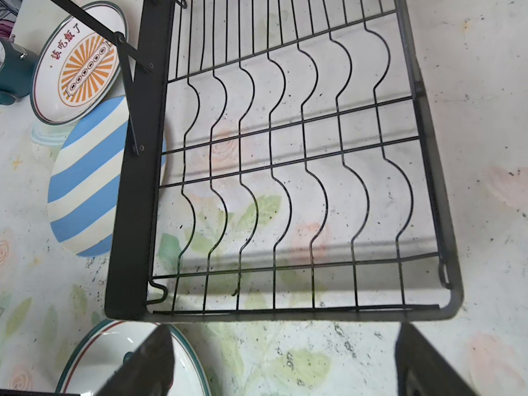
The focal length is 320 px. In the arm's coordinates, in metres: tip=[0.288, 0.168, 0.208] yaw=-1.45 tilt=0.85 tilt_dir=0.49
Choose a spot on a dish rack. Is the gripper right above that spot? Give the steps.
Dish rack: pixel (134, 155)
Going straight down, the gripper lands at: (366, 295)
Error right in the image ≈ -0.216 m
Error up in the image ≈ 0.125 m
Image right, in the arm's axes = (cos(yaw), sin(yaw)) = (cos(-1.45), sin(-1.45)) = (0.121, -0.993)
Image up, in the arm's axes = (-sin(yaw), cos(yaw)) = (0.993, 0.121)
Move = error right × image right + error up × image up = -0.216 × (0.121, -0.993) + 0.125 × (0.993, 0.121) = (0.098, 0.230) m
New position = tip + move = (0.288, 0.168) + (0.098, 0.230) = (0.386, 0.398) m
Distance to move = √(0.098² + 0.230²) = 0.250 m
Lined up (within 0.02 m)? 0.250 ≥ 0.02, so no
